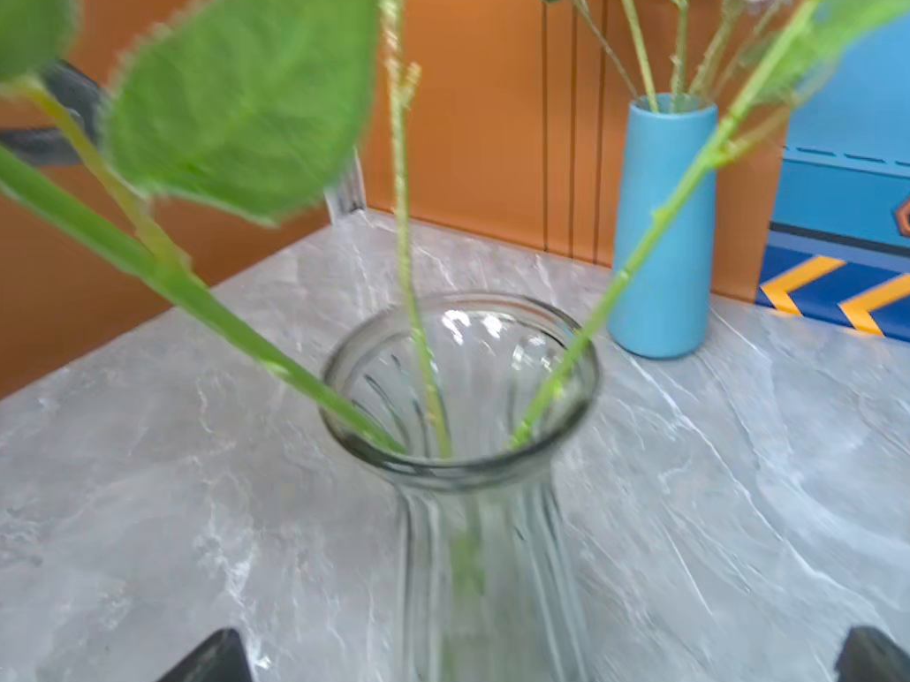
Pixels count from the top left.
**Along the approach direction, how far must the gripper still advance to reach the vase at 487,585? Give it in mm. Just the number.**
96

